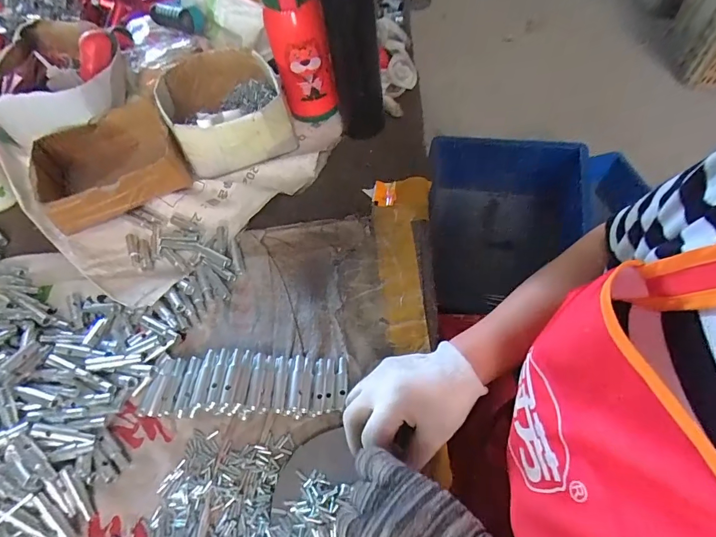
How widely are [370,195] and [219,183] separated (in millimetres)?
205

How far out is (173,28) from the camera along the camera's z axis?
1.892 ft

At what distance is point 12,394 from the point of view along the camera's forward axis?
36.5 centimetres

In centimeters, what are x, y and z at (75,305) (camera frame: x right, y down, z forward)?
(-32.5, 4.3, 45.0)

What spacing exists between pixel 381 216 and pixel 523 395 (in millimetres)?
270

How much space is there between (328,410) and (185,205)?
32.9 centimetres

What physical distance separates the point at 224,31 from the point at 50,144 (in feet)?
0.939

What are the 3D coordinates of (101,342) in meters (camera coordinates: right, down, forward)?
(-0.271, 0.079, 0.415)

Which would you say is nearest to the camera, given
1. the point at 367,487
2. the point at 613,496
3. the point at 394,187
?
the point at 613,496

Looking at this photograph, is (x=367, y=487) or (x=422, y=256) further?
(x=422, y=256)

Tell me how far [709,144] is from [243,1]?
50.33 inches

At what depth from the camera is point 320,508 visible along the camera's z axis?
1.037ft

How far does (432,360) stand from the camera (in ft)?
1.131

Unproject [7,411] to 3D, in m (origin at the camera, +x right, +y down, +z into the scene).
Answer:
(-0.319, 0.130, 0.357)

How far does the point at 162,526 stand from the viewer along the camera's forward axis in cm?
33.7

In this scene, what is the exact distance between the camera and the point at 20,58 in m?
0.488

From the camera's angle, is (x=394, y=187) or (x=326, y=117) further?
(x=326, y=117)

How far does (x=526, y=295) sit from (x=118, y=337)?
424 mm

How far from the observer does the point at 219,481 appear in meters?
0.349

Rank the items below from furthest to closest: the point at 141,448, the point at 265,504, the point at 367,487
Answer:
the point at 141,448 > the point at 265,504 > the point at 367,487

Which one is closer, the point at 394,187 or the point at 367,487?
the point at 367,487

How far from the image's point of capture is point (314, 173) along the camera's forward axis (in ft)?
1.735

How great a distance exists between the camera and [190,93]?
0.572m
